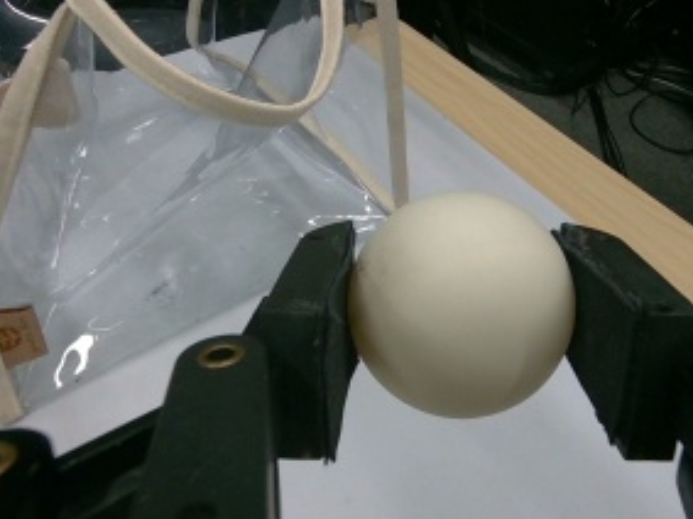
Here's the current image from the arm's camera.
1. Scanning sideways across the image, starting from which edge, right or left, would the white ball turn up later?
left
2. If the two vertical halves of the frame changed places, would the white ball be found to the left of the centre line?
yes
